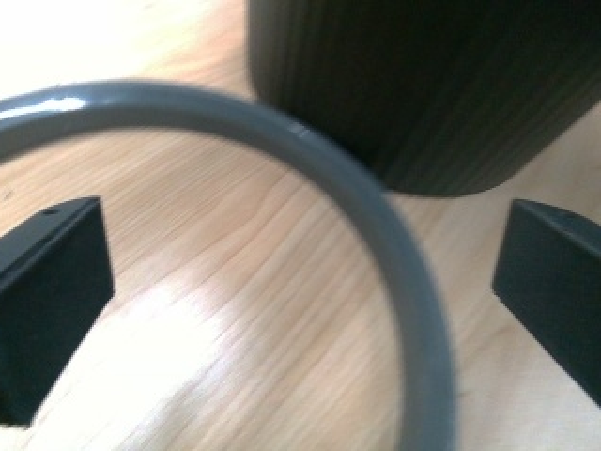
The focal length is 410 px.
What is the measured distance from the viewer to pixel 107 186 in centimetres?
19.5

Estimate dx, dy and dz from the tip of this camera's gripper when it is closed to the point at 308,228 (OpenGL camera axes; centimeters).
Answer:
(0.5, -0.6, -9.4)

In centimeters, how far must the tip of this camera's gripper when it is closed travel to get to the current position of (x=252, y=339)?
8.2

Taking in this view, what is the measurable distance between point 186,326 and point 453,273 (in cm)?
12.8

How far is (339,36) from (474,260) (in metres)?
0.126

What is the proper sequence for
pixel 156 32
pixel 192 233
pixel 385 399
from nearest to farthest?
pixel 385 399 < pixel 192 233 < pixel 156 32

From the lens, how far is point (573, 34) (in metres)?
0.137

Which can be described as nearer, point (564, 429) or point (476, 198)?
point (564, 429)

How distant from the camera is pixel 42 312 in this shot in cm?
6.3

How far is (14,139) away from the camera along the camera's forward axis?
196 mm

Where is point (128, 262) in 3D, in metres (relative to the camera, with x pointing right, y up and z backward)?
(-0.076, -0.016, -0.177)

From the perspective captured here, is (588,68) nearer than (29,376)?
No

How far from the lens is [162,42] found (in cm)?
25.7

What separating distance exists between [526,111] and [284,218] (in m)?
0.114

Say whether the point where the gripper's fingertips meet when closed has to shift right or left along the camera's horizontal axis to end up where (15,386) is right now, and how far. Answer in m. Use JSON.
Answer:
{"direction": "left", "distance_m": 0.041}

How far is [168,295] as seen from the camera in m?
0.172

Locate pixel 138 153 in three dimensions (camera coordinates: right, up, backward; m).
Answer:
(-0.085, 0.038, -0.208)

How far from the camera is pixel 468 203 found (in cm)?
22.8

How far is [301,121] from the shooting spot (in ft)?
0.704

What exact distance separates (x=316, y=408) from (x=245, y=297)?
2.10 inches

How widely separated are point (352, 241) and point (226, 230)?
6.2 cm

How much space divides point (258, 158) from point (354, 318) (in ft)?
0.320

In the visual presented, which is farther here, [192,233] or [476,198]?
[476,198]

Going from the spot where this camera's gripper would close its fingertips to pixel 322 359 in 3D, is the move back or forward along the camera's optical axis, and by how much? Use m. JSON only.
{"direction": "forward", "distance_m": 0.062}

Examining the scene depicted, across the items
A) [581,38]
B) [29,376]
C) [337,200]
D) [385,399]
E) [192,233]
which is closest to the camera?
[29,376]

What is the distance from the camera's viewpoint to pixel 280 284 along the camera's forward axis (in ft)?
0.602

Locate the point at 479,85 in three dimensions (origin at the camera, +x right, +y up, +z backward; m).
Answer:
(0.069, 0.054, -0.160)
